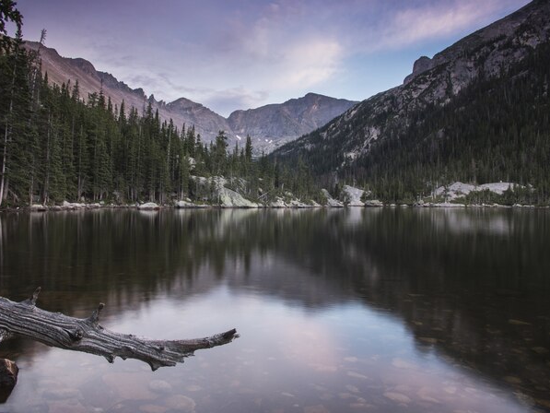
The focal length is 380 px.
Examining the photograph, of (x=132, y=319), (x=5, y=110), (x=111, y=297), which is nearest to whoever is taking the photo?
(x=132, y=319)

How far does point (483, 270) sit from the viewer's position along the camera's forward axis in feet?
66.9

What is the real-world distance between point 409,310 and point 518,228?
45.4 meters

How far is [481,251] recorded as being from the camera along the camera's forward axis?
1095 inches

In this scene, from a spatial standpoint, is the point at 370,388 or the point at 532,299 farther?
the point at 532,299

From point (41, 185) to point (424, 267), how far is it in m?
72.7

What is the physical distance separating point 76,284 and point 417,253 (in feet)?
70.9

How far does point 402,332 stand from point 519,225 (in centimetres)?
5425

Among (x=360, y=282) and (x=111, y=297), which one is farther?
(x=360, y=282)

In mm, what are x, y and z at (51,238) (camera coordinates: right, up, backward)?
(-17326, -2461, -29698)

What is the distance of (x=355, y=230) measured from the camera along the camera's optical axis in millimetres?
48128

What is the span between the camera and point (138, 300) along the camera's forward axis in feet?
45.4

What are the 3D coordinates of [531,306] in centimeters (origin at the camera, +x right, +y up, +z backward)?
(905, -353, -1346)

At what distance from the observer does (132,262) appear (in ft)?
71.3

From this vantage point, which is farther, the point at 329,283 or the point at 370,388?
the point at 329,283

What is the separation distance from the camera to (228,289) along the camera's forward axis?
16.4 m

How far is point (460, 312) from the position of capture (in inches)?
500

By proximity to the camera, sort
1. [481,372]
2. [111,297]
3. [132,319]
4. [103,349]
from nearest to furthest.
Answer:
[103,349] < [481,372] < [132,319] < [111,297]

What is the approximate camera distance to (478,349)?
31.0 feet

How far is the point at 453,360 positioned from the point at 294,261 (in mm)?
15603

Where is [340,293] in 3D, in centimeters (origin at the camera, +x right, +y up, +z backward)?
(269, -358, -1569)

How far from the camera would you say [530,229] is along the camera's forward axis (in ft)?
158

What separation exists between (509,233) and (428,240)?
12911 millimetres
